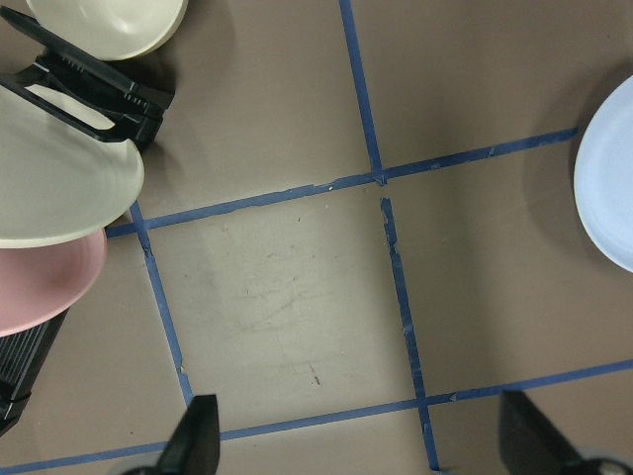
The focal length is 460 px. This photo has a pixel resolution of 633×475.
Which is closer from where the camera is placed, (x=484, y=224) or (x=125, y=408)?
(x=484, y=224)

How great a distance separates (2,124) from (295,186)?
24.9 cm

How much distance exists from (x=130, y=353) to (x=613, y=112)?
1.705 feet

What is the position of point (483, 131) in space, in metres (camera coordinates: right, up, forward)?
(0.150, 0.097, 0.422)

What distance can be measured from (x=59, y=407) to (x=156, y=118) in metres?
0.33

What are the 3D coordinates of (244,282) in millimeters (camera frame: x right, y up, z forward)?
(-76, -46, 459)

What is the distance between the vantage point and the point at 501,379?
469mm

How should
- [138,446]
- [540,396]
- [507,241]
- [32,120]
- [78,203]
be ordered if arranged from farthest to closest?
[138,446] → [540,396] → [507,241] → [32,120] → [78,203]

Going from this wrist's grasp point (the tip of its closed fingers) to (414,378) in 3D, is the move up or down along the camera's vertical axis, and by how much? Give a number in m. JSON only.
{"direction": "down", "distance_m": 0.088}

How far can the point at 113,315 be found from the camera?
0.47 metres

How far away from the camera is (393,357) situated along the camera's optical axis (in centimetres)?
46.9

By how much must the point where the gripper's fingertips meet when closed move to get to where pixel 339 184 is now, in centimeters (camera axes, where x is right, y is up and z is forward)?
(0.6, 10.8, 27.6)

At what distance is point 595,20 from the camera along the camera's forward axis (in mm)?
400

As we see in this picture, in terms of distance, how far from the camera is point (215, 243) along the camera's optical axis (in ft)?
1.49

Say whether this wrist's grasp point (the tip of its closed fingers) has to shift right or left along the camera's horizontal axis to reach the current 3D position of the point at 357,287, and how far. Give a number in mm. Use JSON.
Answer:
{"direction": "right", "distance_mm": 25}

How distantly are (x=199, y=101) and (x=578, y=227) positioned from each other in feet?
1.24

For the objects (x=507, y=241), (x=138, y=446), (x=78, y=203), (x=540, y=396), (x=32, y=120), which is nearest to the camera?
(x=78, y=203)

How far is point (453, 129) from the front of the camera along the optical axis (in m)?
0.42

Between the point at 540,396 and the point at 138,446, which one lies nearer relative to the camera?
the point at 540,396

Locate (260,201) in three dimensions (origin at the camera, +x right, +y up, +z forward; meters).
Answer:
(-0.058, 0.034, 0.443)

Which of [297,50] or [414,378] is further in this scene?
[414,378]

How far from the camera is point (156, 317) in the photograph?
470mm

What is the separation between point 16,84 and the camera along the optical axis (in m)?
0.36

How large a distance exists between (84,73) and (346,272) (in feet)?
0.98

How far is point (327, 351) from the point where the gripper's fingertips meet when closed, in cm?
31.6

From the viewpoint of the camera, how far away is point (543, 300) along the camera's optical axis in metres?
0.45

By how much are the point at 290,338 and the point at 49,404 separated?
10.83 inches
